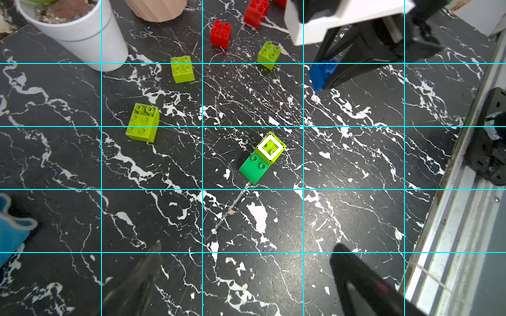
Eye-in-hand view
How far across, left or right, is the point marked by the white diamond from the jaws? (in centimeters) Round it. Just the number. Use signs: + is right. +3
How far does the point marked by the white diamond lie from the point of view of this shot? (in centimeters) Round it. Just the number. 25
